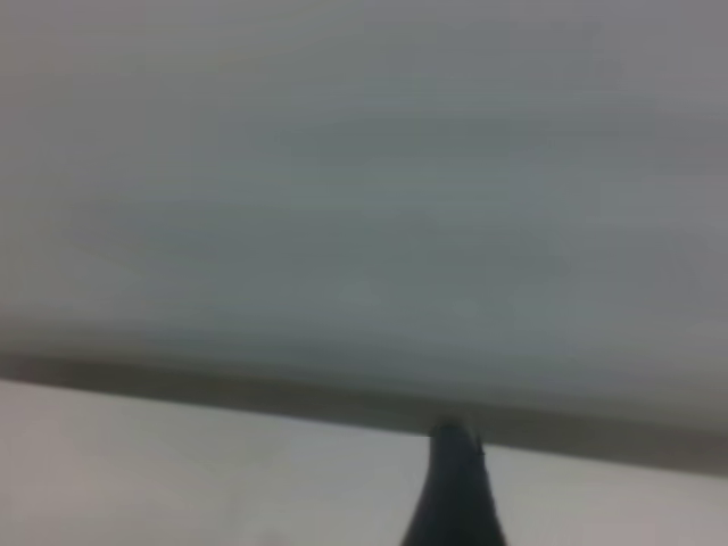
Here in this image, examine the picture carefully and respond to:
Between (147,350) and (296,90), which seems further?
(147,350)

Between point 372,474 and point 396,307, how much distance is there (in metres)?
0.153

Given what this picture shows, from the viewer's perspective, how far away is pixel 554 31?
17.14 inches

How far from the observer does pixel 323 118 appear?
1.648 ft

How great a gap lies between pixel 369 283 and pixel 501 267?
112mm

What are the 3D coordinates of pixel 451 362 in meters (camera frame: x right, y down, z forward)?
(0.085, 0.077, 0.635)

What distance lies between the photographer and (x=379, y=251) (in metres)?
0.568

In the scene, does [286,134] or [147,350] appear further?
[147,350]

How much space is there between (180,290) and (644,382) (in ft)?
1.378

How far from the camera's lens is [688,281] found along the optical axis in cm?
52.4

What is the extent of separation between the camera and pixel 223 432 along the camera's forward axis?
66.4cm

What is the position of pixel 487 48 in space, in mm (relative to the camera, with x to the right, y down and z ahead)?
(83, -149, 449)

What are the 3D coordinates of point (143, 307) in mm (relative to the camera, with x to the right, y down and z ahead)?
(-209, 28, 677)

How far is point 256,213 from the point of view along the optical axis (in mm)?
569

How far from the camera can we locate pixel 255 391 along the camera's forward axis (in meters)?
0.676

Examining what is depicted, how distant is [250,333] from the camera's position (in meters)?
0.669

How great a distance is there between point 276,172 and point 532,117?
196 mm

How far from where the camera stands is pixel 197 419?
0.675 m

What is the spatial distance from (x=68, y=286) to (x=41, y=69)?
223mm

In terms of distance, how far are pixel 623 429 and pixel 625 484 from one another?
46 mm
